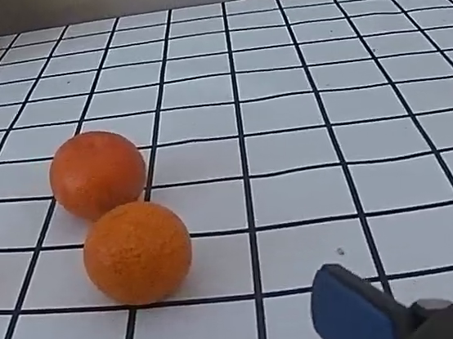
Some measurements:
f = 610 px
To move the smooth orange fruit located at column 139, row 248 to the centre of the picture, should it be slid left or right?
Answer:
right
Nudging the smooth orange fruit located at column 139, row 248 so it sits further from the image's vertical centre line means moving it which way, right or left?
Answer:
left
